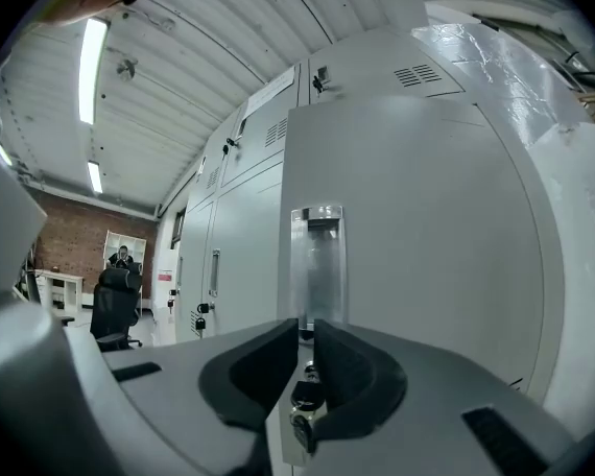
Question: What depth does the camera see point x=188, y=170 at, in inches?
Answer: 87.3 inches

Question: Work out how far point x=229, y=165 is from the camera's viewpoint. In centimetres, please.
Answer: 41.8 centimetres

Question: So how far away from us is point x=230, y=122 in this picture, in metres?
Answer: 0.545 metres

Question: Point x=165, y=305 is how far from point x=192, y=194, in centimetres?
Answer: 128.2 centimetres

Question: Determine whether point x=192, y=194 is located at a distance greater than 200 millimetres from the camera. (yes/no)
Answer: Yes

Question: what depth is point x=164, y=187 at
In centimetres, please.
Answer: 283.6 centimetres

